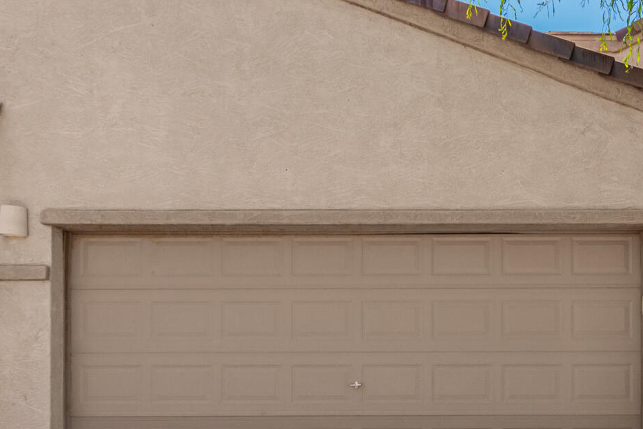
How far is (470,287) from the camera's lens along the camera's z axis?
9.75 meters

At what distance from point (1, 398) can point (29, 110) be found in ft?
8.80

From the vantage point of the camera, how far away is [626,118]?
932 centimetres

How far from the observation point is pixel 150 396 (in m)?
9.77

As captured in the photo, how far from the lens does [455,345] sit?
972 cm

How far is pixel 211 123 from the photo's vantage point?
955 centimetres

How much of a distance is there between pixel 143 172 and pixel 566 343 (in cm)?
424

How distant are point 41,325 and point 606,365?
5.22 metres

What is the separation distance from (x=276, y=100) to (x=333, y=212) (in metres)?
1.16

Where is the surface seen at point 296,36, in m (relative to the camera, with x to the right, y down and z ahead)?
(-0.24, -1.65, 9.56)

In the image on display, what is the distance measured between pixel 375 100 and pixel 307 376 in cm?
265

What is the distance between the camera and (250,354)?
9.76 m

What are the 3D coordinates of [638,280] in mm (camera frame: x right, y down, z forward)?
(2934, 608, 9632)

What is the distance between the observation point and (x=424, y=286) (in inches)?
384

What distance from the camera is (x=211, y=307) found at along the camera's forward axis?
9.82 metres

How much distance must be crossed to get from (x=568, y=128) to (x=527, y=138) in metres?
0.37

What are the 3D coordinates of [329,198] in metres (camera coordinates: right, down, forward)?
(0.07, -0.14, 9.50)

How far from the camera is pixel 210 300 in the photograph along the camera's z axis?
983 centimetres
